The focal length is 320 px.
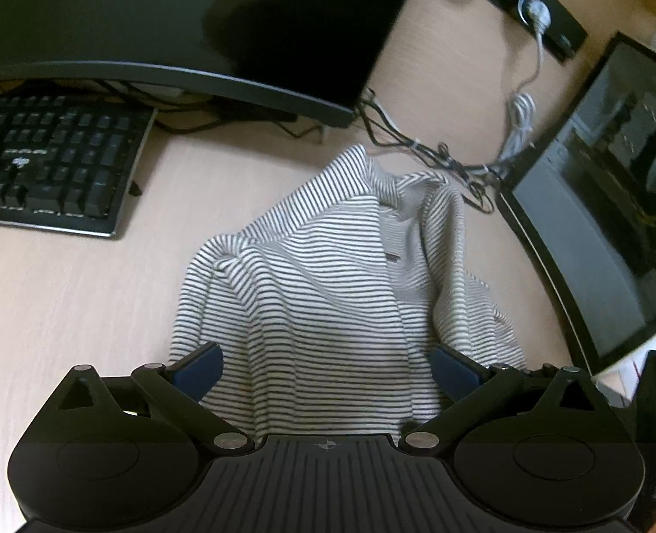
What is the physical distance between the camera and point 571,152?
37.9 cm

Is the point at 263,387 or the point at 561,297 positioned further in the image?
the point at 561,297

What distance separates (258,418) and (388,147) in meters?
0.427

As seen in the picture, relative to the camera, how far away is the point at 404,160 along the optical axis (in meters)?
0.468

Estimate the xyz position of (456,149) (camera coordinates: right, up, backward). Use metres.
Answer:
(0.227, 0.206, -0.516)

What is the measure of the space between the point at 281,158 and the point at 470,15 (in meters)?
0.354

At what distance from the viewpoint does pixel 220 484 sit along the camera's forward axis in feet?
0.151

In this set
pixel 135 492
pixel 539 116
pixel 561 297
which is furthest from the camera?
pixel 539 116

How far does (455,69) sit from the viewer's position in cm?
40.3

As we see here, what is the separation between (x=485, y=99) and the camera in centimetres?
44.2

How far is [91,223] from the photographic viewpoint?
18.7 centimetres

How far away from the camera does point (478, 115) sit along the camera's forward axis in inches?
18.33

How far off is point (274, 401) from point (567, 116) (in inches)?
22.02

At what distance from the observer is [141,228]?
22.1cm

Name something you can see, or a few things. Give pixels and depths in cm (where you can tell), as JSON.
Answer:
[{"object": "black keyboard", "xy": [54, 162]}, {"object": "pale wood-grain desk", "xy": [64, 307], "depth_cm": 15.9}]

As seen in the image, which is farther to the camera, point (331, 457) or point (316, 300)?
point (316, 300)

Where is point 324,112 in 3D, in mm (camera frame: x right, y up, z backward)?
(-3, 125, -244)

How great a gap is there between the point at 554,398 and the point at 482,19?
508 mm
